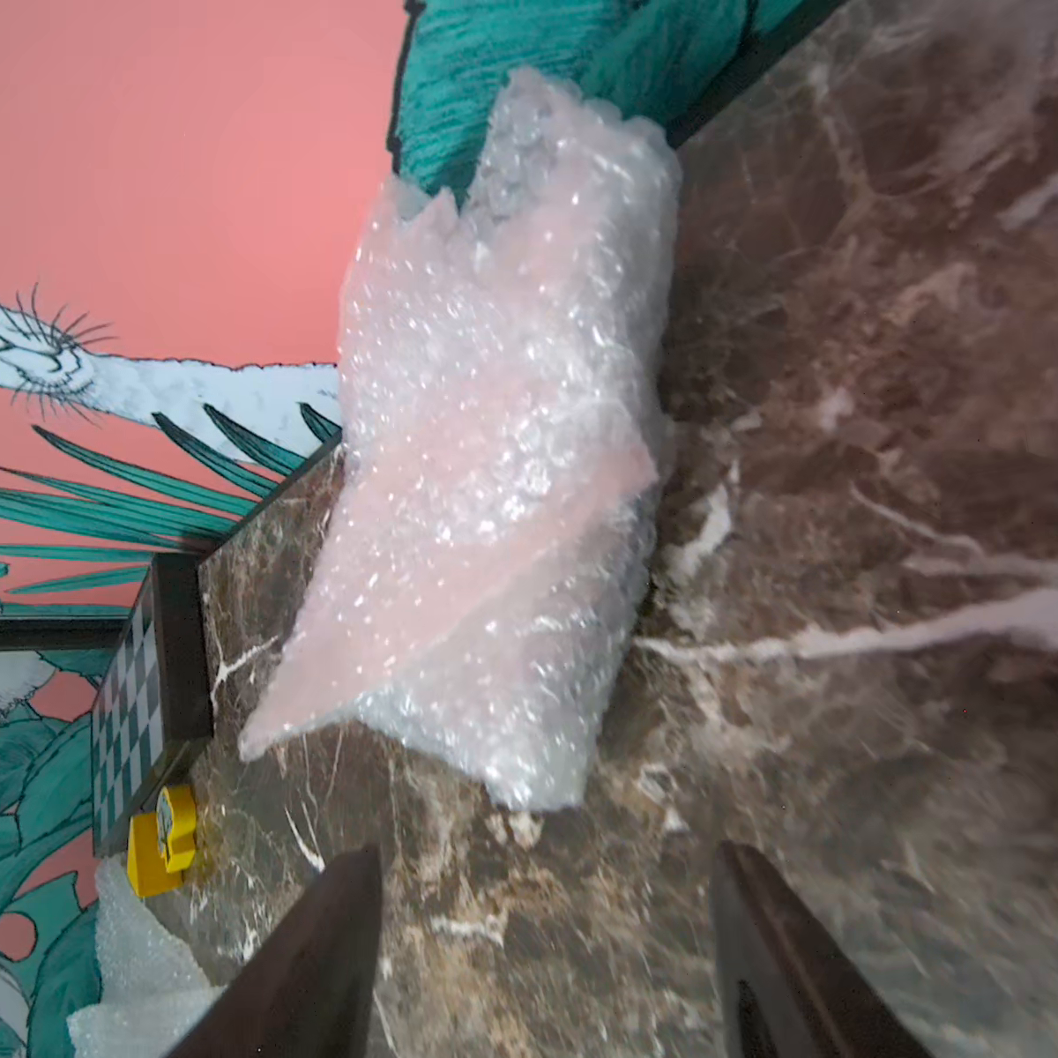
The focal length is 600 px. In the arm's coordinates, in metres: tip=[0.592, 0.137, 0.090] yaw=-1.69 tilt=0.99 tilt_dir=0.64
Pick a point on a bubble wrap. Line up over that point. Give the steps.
Bubble wrap: pixel (478, 582)
Going straight down, the gripper lands at: (742, 815)
Gap right in the picture ≈ -0.050 m
Gap up in the picture ≈ 0.051 m
Picture right, in the arm's axes = (cos(yaw), sin(yaw)) = (cos(-1.69), sin(-1.69)) = (-0.119, -0.993)
Picture up, in the arm's axes = (-sin(yaw), cos(yaw)) = (0.993, -0.119)
Move = gap right × picture right + gap up × picture up = -0.050 × (-0.119, -0.993) + 0.051 × (0.993, -0.119) = (0.057, 0.044) m
Goal = tip + move = (0.592, 0.137) + (0.057, 0.044) = (0.649, 0.181) m
Length of the move = √(0.057² + 0.044²) = 0.072 m
Lined up before the move (within 0.02 m)? 0.072 ≥ 0.02, so no
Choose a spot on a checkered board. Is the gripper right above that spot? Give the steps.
Checkered board: pixel (154, 699)
Going straight down, the gripper lands at: (742, 815)
Gap right in the picture ≈ -0.434 m
Gap up in the picture ≈ 0.005 m
Picture right, in the arm's axes = (cos(yaw), sin(yaw)) = (cos(-1.69), sin(-1.69)) = (-0.119, -0.993)
Picture up, in the arm's axes = (-sin(yaw), cos(yaw)) = (0.993, -0.119)
Move = gap right × picture right + gap up × picture up = -0.434 × (-0.119, -0.993) + 0.005 × (0.993, -0.119) = (0.057, 0.430) m
Goal = tip + move = (0.592, 0.137) + (0.057, 0.430) = (0.649, 0.567) m
Length of the move = √(0.057² + 0.430²) = 0.434 m
Lined up (within 0.02 m)? 0.434 ≥ 0.02, so no
